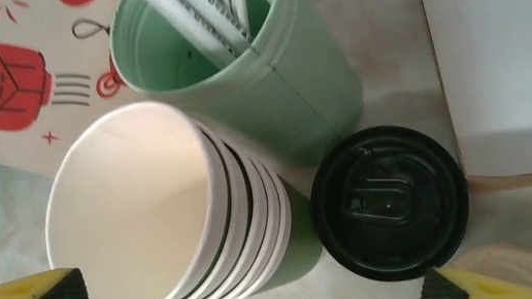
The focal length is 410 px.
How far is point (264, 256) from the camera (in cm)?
18.4
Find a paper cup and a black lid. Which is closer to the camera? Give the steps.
Paper cup: at (136, 213), depth ~ 19.9 cm
Black lid: at (389, 200), depth ~ 25.1 cm
Depths: 19.9 < 25.1
Closer to the camera: paper cup
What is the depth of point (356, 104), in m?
0.296
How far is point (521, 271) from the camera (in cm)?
20.3
